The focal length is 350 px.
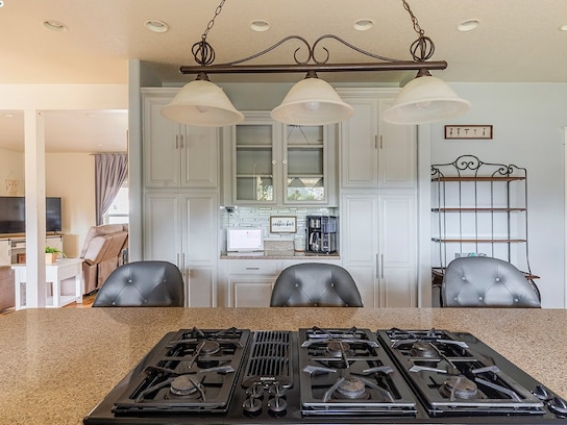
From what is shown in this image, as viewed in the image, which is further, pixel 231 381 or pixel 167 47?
pixel 167 47

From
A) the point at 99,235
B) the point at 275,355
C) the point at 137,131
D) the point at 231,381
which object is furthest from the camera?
the point at 99,235

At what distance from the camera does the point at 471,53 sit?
287 cm

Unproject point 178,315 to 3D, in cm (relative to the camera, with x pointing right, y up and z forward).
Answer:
(-44, -44, 150)

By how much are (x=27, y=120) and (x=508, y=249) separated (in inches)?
202

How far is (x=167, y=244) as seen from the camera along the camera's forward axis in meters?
3.16

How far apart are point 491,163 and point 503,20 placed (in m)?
1.58

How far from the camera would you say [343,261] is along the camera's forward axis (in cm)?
314

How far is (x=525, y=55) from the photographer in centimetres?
290

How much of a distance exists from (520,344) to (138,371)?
1.18m

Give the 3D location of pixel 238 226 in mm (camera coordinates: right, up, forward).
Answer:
(-462, -145, 3606)

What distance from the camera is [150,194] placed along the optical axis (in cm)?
317

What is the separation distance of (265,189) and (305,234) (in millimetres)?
640

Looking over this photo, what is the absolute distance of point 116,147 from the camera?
279 inches

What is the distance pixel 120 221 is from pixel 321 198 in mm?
6336

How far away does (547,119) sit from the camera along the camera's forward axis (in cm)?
356

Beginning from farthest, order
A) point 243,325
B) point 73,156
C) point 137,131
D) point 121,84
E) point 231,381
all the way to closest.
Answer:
point 73,156, point 121,84, point 137,131, point 243,325, point 231,381

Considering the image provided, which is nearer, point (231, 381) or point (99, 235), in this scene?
point (231, 381)

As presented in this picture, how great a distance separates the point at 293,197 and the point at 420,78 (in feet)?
6.82

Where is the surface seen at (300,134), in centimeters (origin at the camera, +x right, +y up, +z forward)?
(16, 73, 335)

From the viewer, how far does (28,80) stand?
356cm

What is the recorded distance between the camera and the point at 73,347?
44.2 inches

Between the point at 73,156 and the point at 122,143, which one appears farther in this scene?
the point at 73,156
